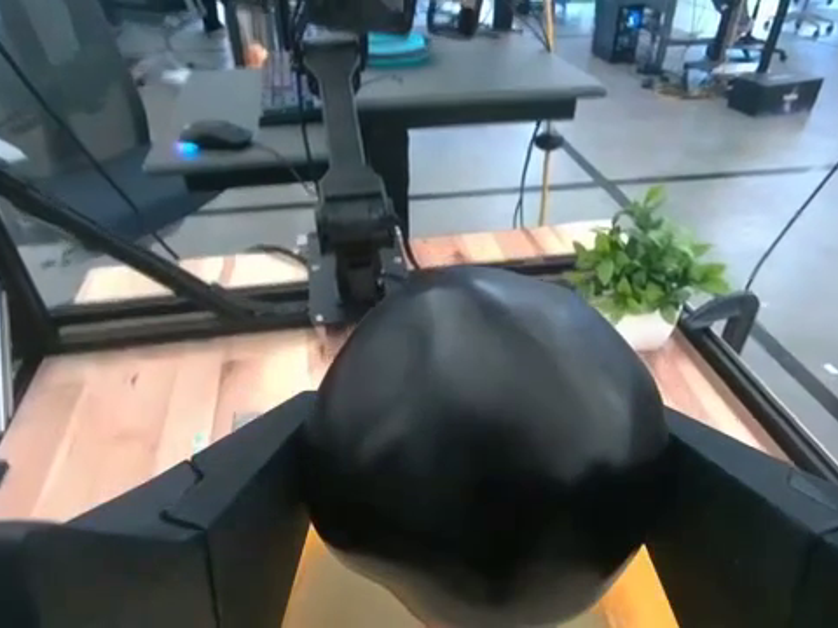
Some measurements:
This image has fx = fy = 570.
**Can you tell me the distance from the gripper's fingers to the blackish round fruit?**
~1.4 inches

